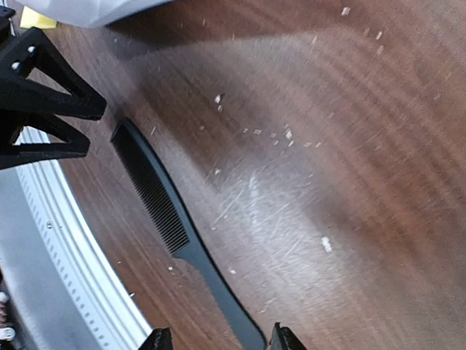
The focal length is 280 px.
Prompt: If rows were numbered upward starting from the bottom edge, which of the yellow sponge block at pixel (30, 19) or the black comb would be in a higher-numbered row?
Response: the yellow sponge block

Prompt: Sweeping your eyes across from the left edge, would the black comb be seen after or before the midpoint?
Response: before

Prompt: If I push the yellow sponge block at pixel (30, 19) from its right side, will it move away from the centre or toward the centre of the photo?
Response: away from the centre

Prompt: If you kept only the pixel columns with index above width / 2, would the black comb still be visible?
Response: no

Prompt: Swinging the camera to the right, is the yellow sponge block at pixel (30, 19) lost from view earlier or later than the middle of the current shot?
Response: earlier

